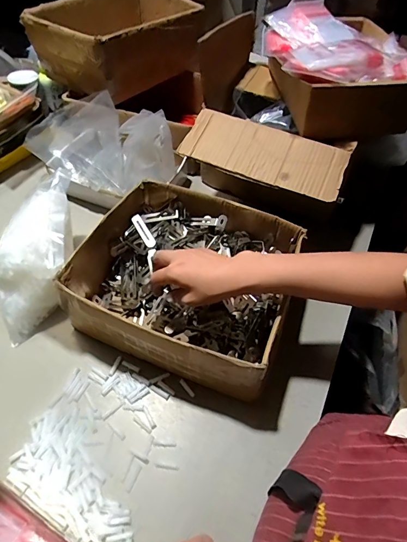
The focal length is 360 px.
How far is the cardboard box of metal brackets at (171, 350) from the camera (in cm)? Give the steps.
Endpoints: (66, 263), (280, 334)
Actual size ≈ 36.6 cm
Size in pixels = √((280 - 66)² + (334 - 263)²) = 225 px
Depth = focal length × actual size / size in pixels = 360 × 36.6 / 225 = 58.6 cm
